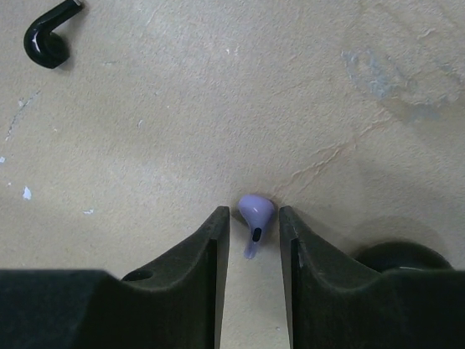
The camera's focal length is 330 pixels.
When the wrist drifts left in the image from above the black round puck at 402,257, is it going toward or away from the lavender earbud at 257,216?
toward
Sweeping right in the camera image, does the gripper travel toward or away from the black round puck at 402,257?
toward
